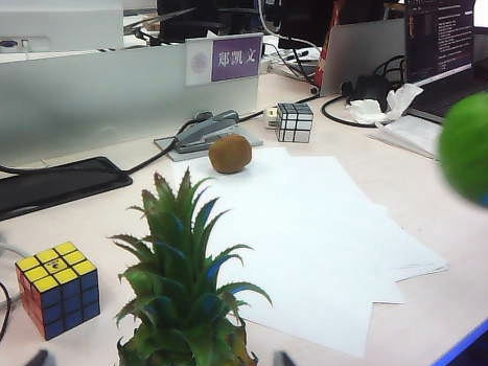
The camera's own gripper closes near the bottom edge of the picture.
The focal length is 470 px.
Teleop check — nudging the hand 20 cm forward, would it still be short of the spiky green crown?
no
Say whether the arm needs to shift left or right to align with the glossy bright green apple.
right
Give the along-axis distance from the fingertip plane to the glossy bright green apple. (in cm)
20.4 cm
